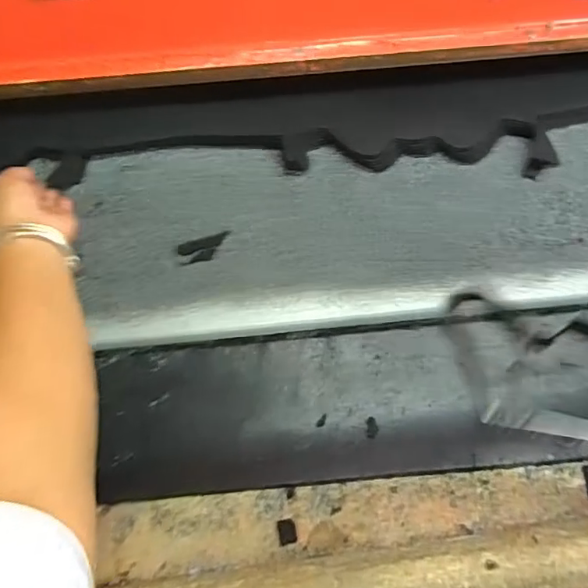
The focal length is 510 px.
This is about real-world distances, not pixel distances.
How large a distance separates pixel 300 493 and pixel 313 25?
0.473 meters

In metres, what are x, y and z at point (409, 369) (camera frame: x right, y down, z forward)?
(0.119, 0.071, 0.532)

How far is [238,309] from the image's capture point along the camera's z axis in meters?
0.522

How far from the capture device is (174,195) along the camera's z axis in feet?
1.887

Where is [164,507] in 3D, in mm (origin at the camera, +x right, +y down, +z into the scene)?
(-108, 175, 497)

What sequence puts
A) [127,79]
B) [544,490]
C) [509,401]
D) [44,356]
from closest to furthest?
[44,356] → [509,401] → [544,490] → [127,79]

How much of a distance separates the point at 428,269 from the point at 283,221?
167mm

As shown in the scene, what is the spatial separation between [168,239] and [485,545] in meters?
0.407

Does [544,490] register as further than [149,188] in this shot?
No

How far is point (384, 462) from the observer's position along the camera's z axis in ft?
1.645

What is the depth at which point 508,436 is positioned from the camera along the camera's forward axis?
1.601ft

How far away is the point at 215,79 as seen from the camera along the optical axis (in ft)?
1.794

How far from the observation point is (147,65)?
1.805 feet

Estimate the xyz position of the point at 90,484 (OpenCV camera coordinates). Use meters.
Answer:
(-0.127, 0.115, 0.367)

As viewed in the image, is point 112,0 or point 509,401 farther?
point 112,0

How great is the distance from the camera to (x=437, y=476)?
488 millimetres

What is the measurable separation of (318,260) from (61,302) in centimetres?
24.8

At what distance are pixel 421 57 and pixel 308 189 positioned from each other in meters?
0.204

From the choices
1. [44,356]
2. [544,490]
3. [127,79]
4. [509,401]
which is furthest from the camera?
[127,79]

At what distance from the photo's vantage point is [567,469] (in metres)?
0.483

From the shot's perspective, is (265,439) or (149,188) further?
(149,188)

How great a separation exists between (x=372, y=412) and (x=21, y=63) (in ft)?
1.674

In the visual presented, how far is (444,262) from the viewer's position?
53.7cm
